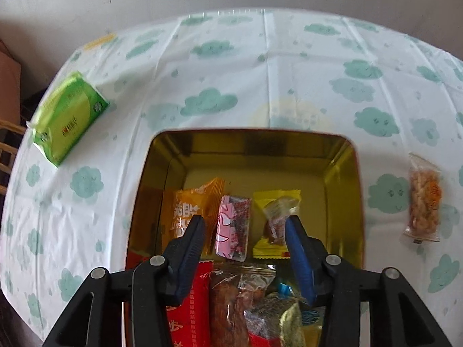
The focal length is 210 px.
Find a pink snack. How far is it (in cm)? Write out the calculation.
Location: (234, 210)
Edge pixels: (217, 226), (248, 229)
Apparent size = sqrt((248 - 217)**2 + (229 - 226)**2) = 31 px
Actual size ~ 2.4 cm
Distance from the camera = focal length * actual size / apparent size = 210 * 2.4 / 31 = 16.3 cm
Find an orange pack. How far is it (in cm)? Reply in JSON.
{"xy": [180, 204], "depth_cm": 16.1}
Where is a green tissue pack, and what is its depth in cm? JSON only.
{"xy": [73, 105], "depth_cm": 21.0}
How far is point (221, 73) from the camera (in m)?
0.263
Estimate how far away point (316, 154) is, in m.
0.190
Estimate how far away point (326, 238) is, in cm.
17.5
